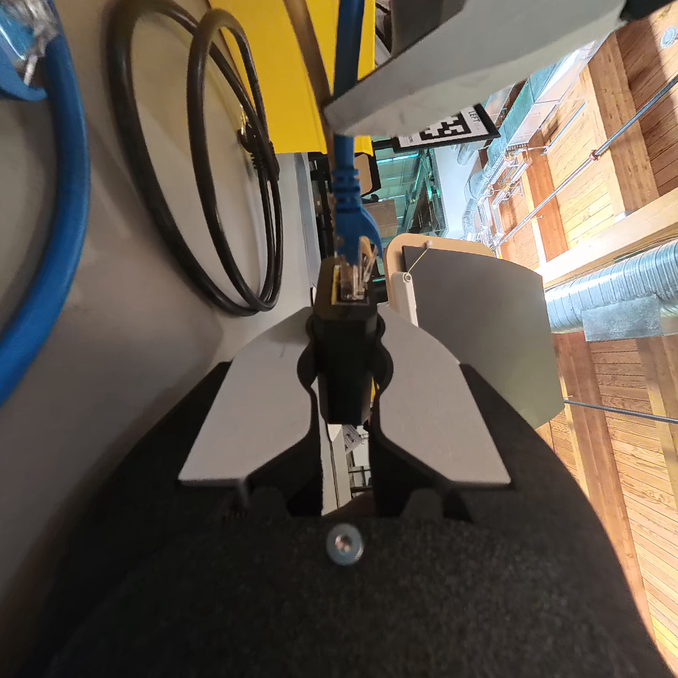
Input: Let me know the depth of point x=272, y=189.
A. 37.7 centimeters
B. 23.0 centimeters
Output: B. 23.0 centimeters
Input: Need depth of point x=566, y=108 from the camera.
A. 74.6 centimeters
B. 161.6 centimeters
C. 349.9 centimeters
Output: C. 349.9 centimeters
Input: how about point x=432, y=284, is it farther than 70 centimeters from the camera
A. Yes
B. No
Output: B. No
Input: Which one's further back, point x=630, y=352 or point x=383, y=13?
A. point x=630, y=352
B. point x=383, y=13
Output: A. point x=630, y=352
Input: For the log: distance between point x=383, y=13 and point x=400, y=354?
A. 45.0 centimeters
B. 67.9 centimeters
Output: B. 67.9 centimeters
